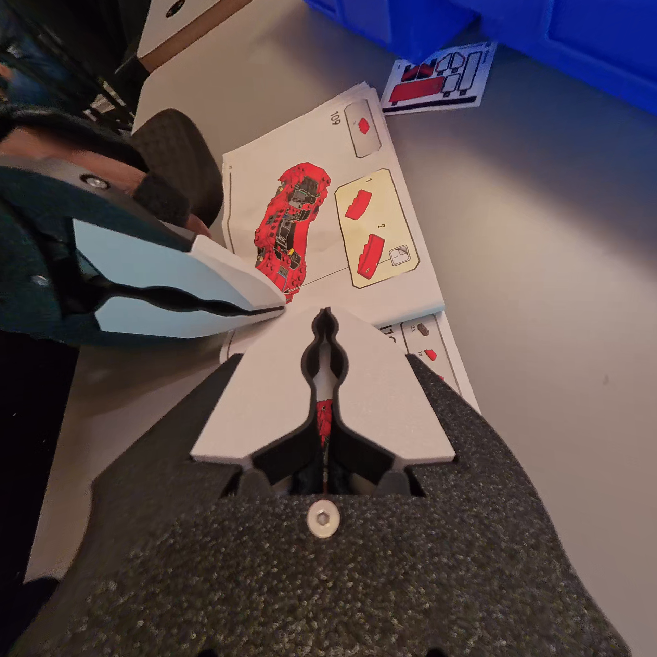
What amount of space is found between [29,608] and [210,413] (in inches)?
8.13

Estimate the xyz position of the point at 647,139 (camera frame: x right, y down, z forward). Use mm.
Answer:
(142, -84, 123)

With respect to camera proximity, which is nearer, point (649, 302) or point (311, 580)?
point (311, 580)

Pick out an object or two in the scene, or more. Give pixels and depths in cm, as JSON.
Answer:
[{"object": "sticker sheet", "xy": [437, 78], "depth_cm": 18.0}, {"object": "grey table", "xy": [533, 284], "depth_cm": 12.2}, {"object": "blue bin", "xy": [568, 35], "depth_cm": 11.1}, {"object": "open instruction booklet", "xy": [320, 149], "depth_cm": 19.9}]

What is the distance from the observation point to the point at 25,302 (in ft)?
0.397

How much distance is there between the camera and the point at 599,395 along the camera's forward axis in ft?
0.335

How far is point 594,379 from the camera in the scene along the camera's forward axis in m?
0.104

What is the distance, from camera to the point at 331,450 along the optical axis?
130 mm

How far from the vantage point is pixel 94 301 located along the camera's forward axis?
5.35 inches

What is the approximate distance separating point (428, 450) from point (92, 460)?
0.768 ft

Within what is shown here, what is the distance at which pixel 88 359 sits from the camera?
0.229 m

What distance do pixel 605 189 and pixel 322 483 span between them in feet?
0.604

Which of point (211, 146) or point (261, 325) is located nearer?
point (261, 325)

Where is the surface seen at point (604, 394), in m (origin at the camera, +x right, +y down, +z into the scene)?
(0.102, 0.024, 0.102)

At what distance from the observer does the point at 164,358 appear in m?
0.196

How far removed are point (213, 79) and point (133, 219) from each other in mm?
304

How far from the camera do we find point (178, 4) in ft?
1.235

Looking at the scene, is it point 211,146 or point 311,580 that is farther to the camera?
point 211,146
